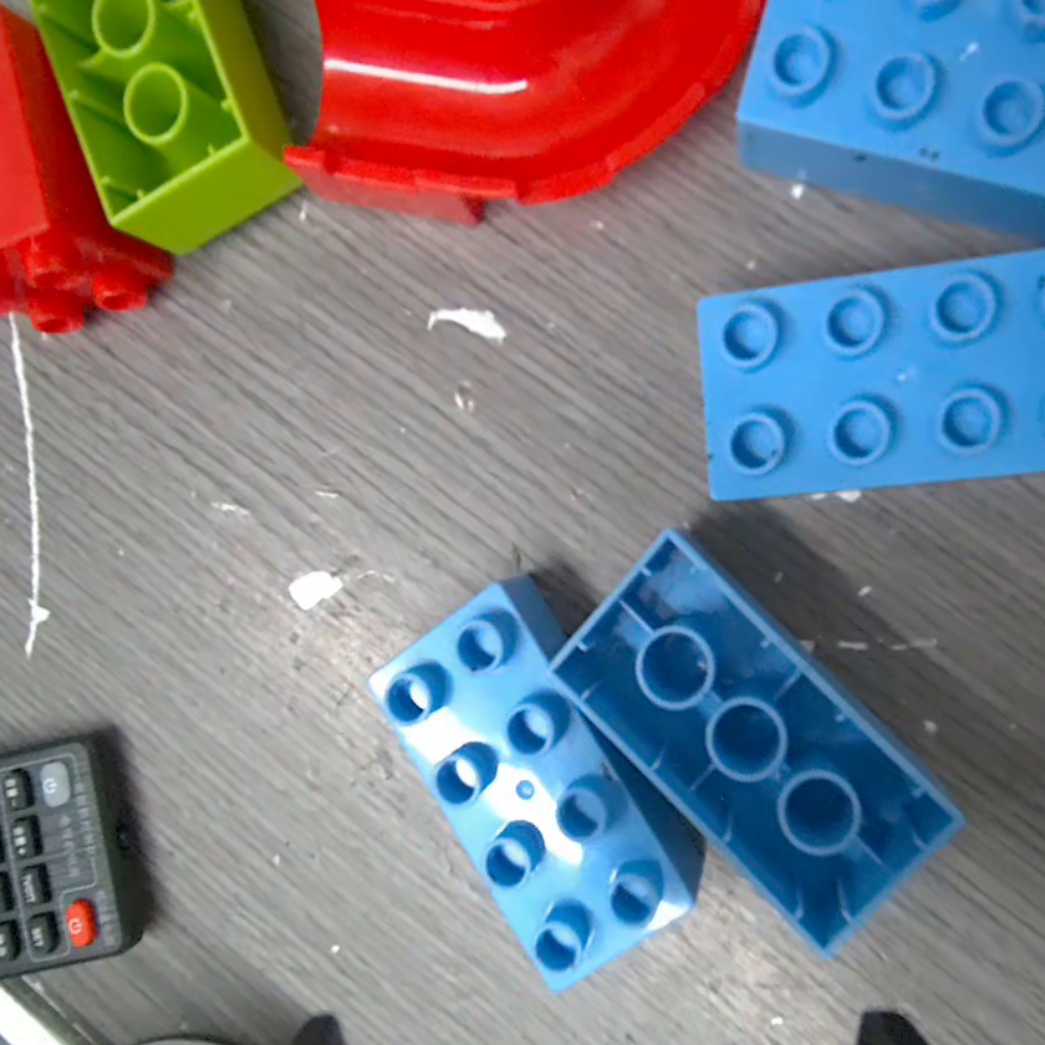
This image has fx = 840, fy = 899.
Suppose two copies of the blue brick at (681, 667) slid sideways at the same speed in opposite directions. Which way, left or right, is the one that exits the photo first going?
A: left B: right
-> B: right
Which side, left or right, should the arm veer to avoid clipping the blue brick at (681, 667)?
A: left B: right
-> A: left
